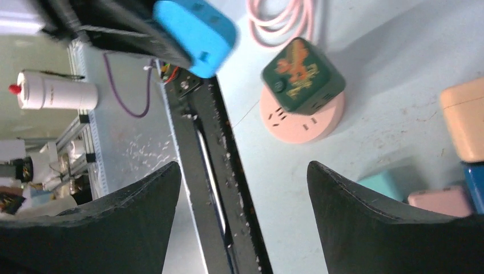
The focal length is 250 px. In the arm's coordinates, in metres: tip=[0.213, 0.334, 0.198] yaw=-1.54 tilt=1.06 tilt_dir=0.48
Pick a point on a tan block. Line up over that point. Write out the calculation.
Tan block: pixel (465, 120)
Where the gripper would land: (339, 154)
Offset right in the picture ~ 0.111 m
Offset up in the picture ~ 0.030 m
Picture right, in the arm's axes = (cos(yaw), sin(yaw)) = (cos(-1.54), sin(-1.54)) = (0.031, -1.000)
Picture up, in the arm's axes = (-sin(yaw), cos(yaw)) = (1.000, 0.031)
Move = offset right * picture right + offset up * picture up = 0.111 * (0.031, -1.000) + 0.030 * (1.000, 0.031) = (0.033, -0.110) m
Target = tip + move = (0.213, 0.334) + (0.033, -0.110) = (0.246, 0.224) m
Distance to move = sqrt(0.033**2 + (-0.110)**2) = 0.115 m
Already lined up (within 0.02 m)? 0.115 >= 0.02, so no
